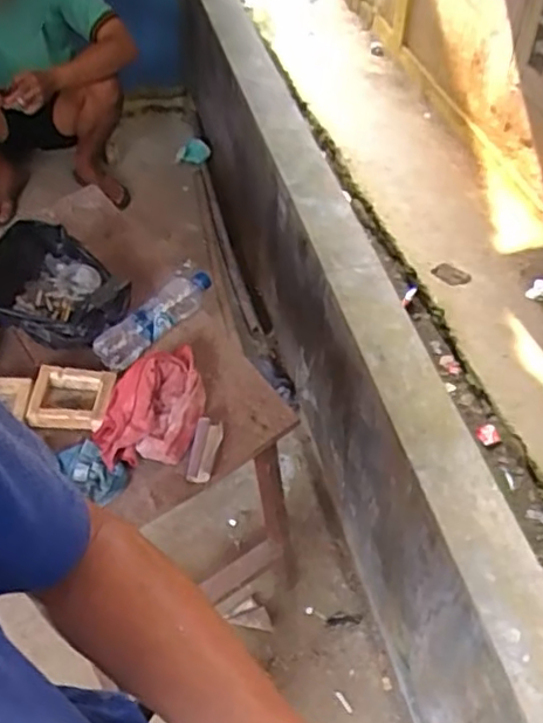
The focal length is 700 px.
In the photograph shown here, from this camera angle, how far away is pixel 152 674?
1.245 feet

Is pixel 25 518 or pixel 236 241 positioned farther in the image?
pixel 236 241

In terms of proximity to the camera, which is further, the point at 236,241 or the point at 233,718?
the point at 236,241

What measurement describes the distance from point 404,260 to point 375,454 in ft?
5.82

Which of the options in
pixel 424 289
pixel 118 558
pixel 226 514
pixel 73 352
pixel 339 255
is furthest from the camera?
pixel 424 289

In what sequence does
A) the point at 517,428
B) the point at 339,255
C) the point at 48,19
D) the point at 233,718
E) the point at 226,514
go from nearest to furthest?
the point at 233,718 → the point at 339,255 → the point at 226,514 → the point at 48,19 → the point at 517,428

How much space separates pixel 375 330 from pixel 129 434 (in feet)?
1.48

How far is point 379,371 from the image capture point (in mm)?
1153

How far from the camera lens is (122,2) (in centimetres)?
231.0

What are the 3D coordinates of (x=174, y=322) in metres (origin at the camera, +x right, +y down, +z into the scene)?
(-0.162, -0.065, 1.174)

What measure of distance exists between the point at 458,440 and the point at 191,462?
40.6 cm

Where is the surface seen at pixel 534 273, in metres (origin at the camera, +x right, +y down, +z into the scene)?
(1.025, -0.343, 2.745)

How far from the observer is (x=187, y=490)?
1.03 metres

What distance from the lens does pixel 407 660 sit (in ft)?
4.12

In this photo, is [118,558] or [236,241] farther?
[236,241]

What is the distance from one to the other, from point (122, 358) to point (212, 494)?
56.2 cm

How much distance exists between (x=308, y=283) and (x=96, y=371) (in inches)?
18.85

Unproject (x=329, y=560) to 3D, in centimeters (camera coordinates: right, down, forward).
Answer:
(12.6, 43.4, 149.0)

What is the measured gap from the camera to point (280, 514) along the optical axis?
1214mm

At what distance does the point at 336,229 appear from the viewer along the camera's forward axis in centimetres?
132.2

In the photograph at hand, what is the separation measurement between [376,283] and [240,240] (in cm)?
76.2

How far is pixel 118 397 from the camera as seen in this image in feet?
3.49

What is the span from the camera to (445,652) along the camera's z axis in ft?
3.45
